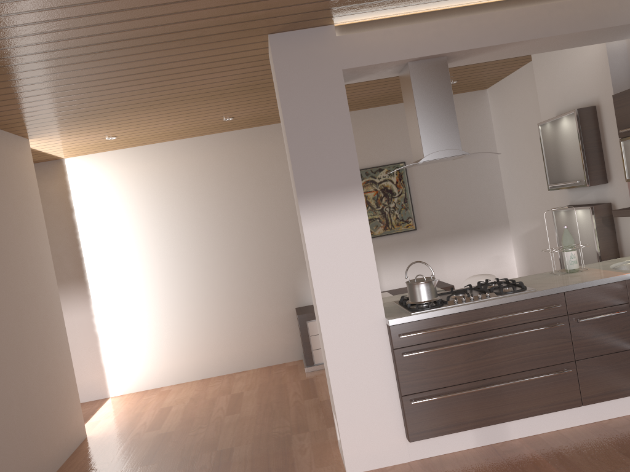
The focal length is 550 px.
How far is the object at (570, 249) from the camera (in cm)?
372.9
